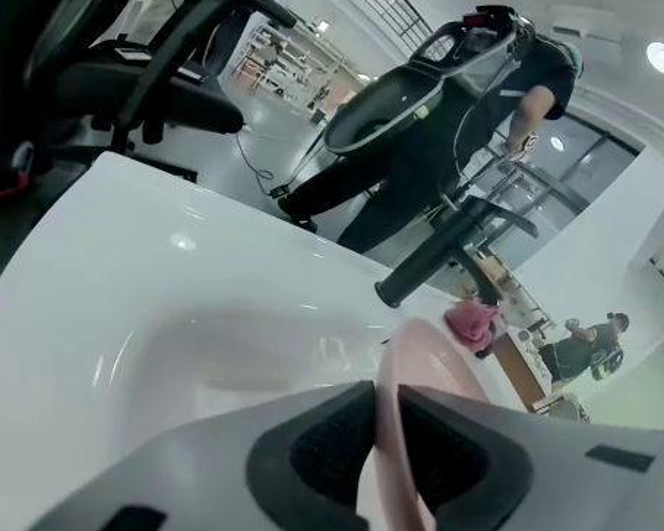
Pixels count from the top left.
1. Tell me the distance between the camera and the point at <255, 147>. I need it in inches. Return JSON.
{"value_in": 64}
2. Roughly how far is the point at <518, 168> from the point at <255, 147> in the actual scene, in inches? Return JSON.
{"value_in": 201}
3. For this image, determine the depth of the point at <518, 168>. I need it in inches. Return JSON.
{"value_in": 138}
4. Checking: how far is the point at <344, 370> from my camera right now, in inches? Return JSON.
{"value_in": 7}
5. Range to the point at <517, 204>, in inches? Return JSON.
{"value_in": 134}
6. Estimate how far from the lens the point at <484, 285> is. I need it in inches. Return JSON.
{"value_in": 8}
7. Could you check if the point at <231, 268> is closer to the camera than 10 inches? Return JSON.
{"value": true}
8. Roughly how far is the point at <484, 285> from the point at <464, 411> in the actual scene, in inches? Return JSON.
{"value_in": 7}
